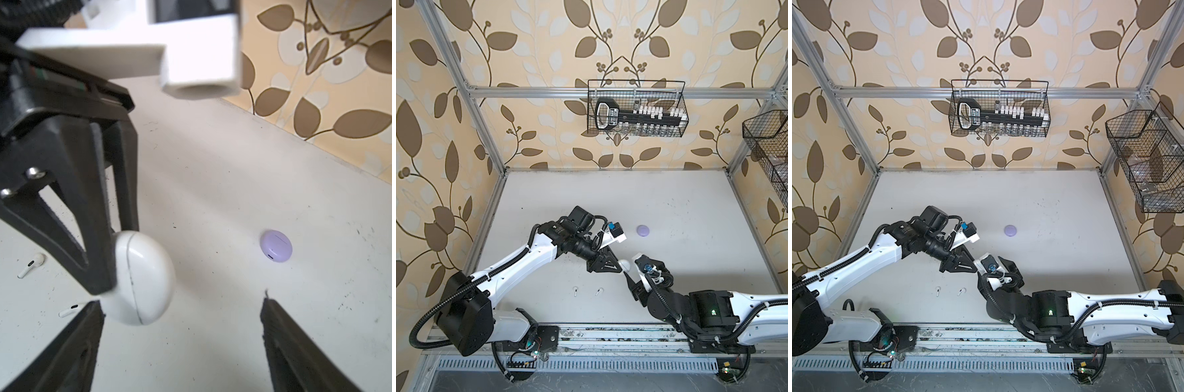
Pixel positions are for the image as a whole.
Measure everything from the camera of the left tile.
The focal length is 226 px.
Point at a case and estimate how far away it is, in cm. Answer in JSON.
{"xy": [144, 285], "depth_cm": 11.5}
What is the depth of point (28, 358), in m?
0.24
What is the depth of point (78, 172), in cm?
9.6
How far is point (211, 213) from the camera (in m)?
0.40
